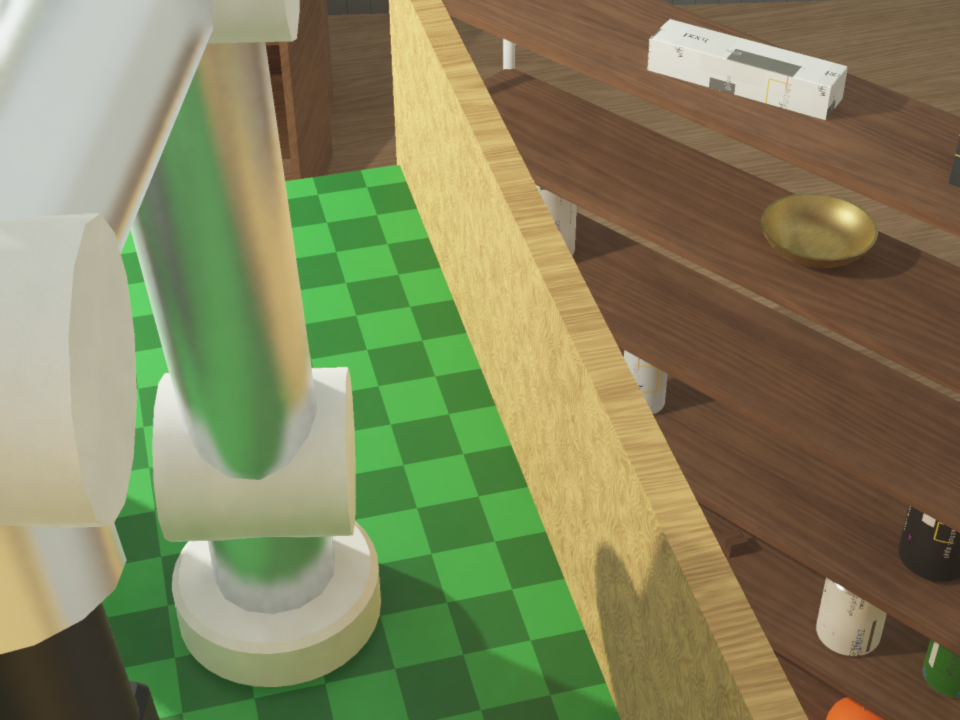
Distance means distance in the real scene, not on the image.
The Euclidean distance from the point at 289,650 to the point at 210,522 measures 8.9 cm.
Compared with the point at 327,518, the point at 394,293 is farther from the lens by 31.8 cm.
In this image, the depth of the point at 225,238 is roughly 59.3 cm.
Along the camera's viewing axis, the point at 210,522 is 74.0 cm out.
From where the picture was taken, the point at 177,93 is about 47.0 cm away.
